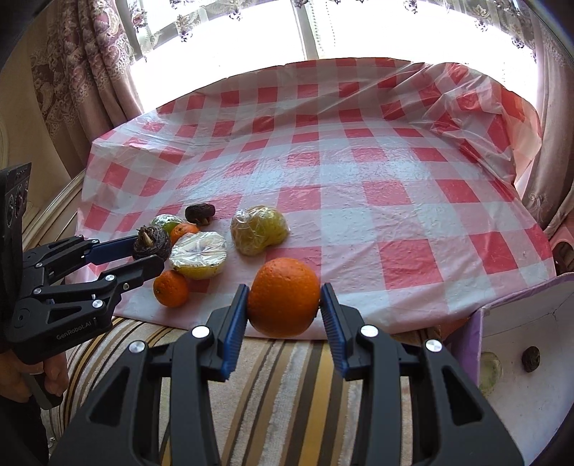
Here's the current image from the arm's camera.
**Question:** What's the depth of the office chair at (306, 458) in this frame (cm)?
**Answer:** No office chair in this image

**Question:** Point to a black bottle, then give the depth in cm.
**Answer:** Not in this picture

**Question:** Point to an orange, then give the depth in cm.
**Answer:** (283, 296), 9.9 cm

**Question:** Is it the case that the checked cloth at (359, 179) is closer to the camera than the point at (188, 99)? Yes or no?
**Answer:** Yes

